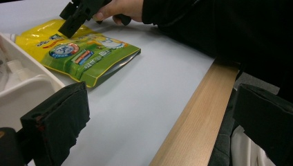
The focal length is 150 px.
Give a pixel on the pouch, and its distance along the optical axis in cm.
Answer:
(86, 55), 22.9 cm

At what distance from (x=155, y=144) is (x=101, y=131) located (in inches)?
2.52

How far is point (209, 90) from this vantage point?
281mm

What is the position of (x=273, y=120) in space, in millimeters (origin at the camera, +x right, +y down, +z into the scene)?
(56, 17, 66)

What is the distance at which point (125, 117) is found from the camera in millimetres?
189

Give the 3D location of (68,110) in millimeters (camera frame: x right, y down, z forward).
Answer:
(-36, 12, 69)

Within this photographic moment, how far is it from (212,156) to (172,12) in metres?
0.26

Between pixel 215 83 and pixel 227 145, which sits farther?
pixel 215 83

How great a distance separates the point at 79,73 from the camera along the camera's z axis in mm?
207

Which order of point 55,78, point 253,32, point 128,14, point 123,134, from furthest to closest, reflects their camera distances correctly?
point 128,14 → point 253,32 → point 123,134 → point 55,78

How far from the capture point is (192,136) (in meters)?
0.20

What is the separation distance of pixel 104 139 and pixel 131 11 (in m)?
0.25

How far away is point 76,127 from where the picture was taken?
7.7 cm

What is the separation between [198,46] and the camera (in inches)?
13.77

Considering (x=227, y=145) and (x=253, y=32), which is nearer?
(x=227, y=145)

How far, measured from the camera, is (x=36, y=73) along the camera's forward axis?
172mm

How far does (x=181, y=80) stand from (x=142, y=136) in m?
0.12

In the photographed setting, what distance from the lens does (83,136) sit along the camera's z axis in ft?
0.54
